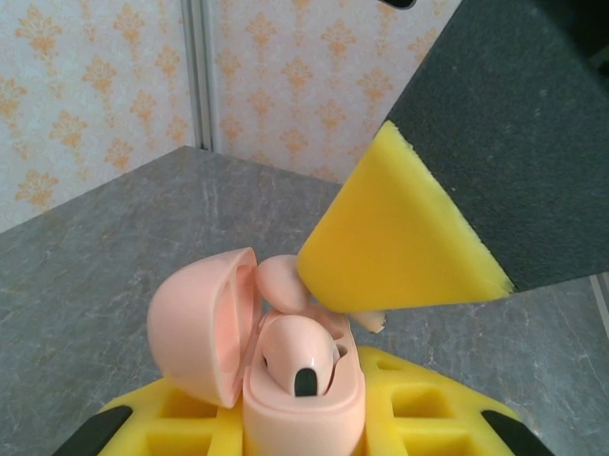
### From the viewpoint of this shot, is the open pink case seen at (304, 394) under 10 cm away? (yes/no)
yes

### Is the camera more than 3 cm away from point (370, 397)? (yes/no)
yes

### Along the viewing direction, how far away is point (83, 296)? Roughly is fine.
39 cm

### how far is point (370, 397) from point (74, 421) in real life
Roughly is fine.
31 cm

### How far away does point (74, 421) sit from the point where this was shot? Roughly is fine.
29 cm

### What's the camera's distance to point (71, 182)? Roughly is fine.
55 cm

